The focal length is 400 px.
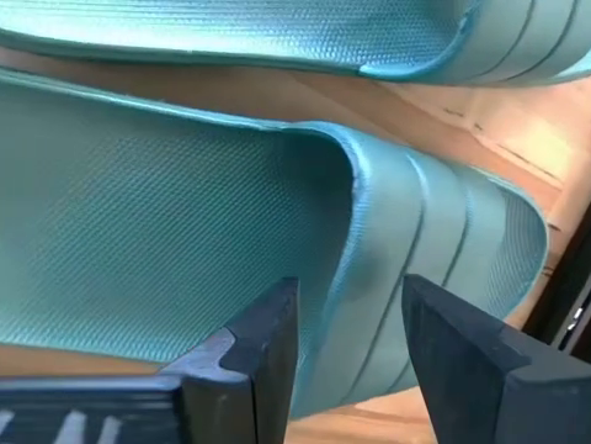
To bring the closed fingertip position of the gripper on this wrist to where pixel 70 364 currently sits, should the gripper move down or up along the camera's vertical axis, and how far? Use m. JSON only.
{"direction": "down", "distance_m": 0.036}

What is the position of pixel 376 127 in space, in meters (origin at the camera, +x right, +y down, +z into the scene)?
(0.036, -0.041, 0.175)

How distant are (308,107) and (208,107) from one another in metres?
0.040

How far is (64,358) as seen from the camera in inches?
6.18

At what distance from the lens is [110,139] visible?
134mm

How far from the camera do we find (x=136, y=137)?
0.136 meters

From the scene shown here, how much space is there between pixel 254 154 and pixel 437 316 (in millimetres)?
92

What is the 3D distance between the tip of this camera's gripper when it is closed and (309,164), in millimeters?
60

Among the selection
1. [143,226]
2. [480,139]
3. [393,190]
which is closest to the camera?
[393,190]

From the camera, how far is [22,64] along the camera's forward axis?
0.431ft

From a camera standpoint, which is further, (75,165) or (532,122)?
(532,122)

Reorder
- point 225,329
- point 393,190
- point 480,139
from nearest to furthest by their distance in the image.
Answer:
point 225,329 → point 393,190 → point 480,139

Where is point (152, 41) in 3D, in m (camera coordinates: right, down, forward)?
(-0.042, -0.053, 0.121)

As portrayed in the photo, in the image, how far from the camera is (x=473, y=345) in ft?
0.218

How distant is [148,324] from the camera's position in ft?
0.503

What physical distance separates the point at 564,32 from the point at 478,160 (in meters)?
0.080

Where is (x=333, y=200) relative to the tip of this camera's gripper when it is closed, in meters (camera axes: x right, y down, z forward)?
(-0.002, -0.027, 0.048)

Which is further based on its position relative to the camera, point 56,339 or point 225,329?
point 56,339

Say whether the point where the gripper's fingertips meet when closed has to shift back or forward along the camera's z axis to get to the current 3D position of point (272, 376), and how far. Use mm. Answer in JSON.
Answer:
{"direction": "back", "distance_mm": 38}

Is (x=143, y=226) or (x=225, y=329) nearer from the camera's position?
(x=225, y=329)

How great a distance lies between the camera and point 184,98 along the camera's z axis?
0.485 ft

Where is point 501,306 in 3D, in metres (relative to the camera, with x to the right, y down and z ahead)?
(0.090, 0.037, 0.169)

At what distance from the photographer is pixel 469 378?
0.068 m

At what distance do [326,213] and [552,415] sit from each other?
11.5 centimetres

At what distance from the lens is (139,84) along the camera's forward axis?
142 mm

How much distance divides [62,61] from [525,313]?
0.260 m

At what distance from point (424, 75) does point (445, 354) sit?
92 mm
